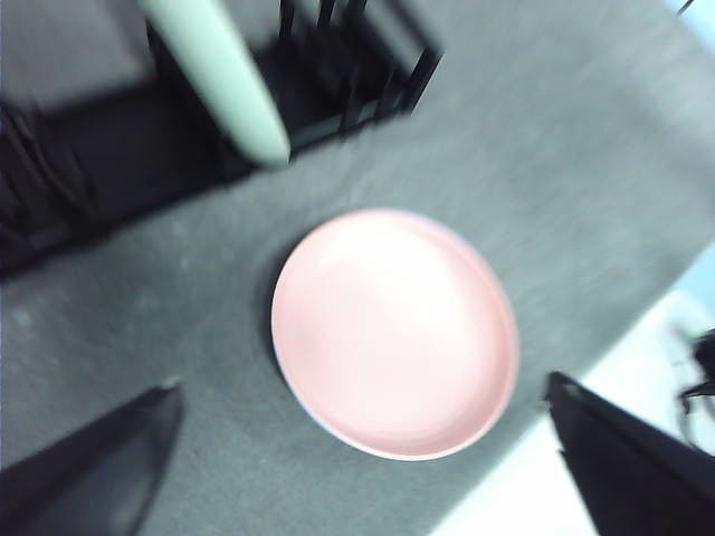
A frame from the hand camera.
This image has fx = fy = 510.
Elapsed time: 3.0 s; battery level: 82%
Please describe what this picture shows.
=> The picture shows a pink plate on a dark grey surface, near a black rack holding a pale green object, with dark gripper fingers visible at the lower edges.
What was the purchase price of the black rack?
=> The price of the black rack cannot be determined from the photo.
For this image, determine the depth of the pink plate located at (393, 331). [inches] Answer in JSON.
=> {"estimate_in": 16.6}
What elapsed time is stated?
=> 3.0 s
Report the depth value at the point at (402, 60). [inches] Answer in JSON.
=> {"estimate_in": 18.8}
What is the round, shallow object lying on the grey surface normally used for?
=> Serving or holding food
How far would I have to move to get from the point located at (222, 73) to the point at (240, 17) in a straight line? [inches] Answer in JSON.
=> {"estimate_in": 10.8}
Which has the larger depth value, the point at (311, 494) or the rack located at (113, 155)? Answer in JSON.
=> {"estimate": "rack located at (113, 155)"}
